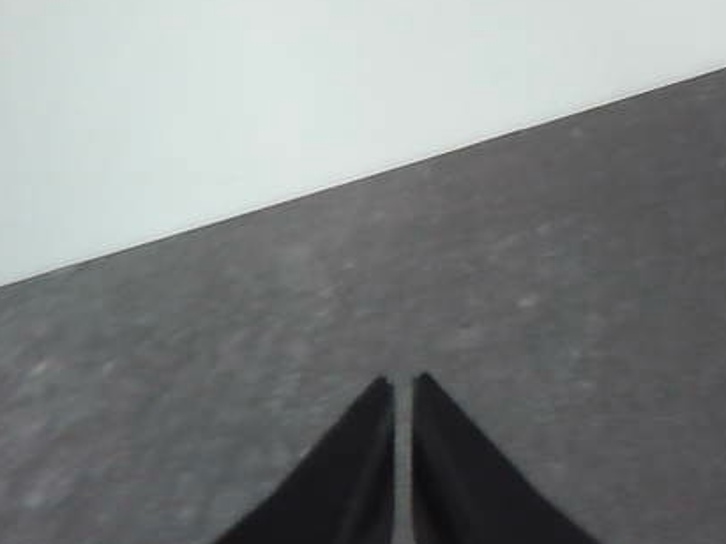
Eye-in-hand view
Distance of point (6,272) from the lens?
Around 0.89 m.
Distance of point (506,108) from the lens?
Around 0.70 m.
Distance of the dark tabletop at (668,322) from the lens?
Around 0.42 m.
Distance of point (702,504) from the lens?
Around 0.32 m.
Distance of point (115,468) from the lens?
Around 0.51 m.
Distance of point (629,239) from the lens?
Around 0.50 m.
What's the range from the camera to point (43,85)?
Around 0.75 m.
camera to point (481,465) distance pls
Around 0.09 m.
